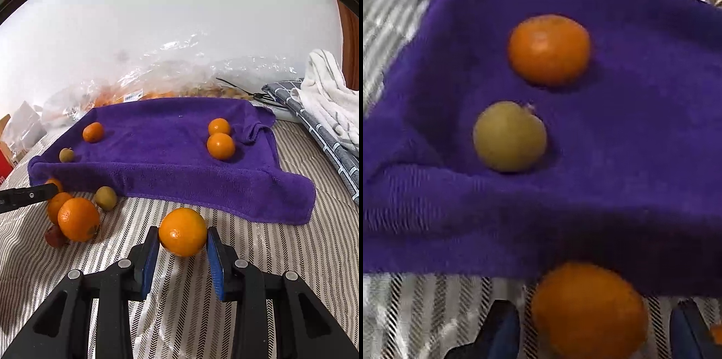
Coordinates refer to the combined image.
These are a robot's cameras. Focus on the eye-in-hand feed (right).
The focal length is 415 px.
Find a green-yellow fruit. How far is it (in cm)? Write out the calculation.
Pixel: (509, 135)
Opposite edges: (472, 137), (547, 137)
Size in pixels = 547 - 472 = 75 px
Real size ≈ 2.9 cm
Distance = focal length * real size / size in pixels = 415 * 2.9 / 75 = 16.0 cm
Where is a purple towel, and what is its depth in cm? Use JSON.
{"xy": [669, 156], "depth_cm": 20.1}
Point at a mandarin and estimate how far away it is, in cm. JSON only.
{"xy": [548, 49], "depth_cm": 18.5}
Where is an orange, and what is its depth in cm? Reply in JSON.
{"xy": [590, 314], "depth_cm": 11.5}
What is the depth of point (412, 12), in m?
0.224
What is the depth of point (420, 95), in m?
0.137
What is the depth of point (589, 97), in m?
0.209
